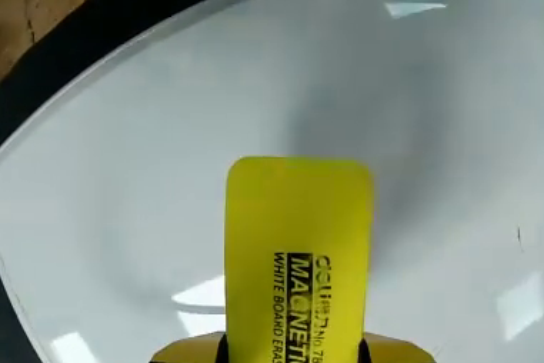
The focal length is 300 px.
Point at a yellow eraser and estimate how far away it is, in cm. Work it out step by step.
Location: (296, 210)
Edge pixels: (226, 296), (364, 301)
Size in the image = sqrt((364 - 226)^2 + (301 - 296)^2) = 138 px
Real size: about 4.3 cm
Depth = focal length * real size / size in the image = 300 * 4.3 / 138 = 9.3 cm
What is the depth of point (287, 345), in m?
0.087
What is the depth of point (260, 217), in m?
0.089
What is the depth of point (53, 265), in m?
0.190
